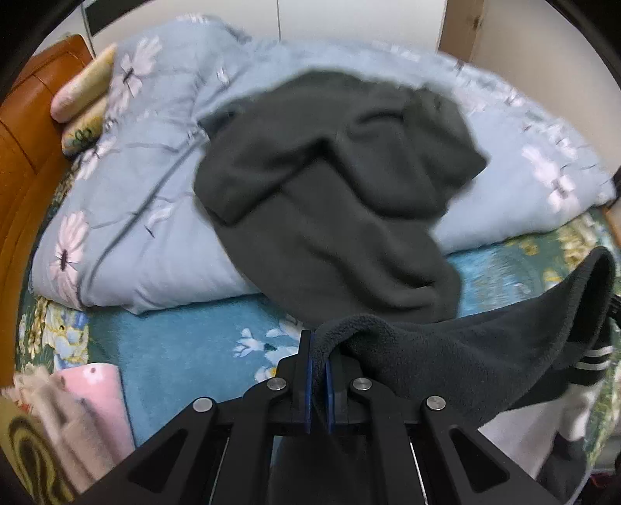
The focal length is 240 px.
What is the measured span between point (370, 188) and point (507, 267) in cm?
25.2

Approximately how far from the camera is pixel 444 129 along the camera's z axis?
0.682 ft

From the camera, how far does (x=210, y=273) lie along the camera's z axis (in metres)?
0.241

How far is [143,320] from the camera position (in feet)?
0.818

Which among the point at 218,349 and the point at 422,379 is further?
the point at 218,349

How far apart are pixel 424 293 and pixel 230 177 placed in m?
0.217

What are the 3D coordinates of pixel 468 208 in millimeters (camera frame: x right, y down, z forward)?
(206, -85, 259)

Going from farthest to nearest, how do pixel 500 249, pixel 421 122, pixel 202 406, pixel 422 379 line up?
pixel 500 249 → pixel 421 122 → pixel 422 379 → pixel 202 406

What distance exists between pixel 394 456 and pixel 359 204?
0.200m

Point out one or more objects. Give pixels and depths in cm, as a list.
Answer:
- dark fleece garment (446, 361): 10.2 cm

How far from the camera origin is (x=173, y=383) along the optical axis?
0.219 m

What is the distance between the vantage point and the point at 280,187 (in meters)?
0.213

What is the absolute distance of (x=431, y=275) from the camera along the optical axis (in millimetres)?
213

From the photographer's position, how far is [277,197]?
0.214 meters

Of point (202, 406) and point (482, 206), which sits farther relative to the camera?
point (482, 206)

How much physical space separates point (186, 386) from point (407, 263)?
0.879 ft

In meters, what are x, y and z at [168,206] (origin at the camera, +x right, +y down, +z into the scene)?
(-0.185, -0.085, 0.259)

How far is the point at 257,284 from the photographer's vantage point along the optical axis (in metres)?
0.219
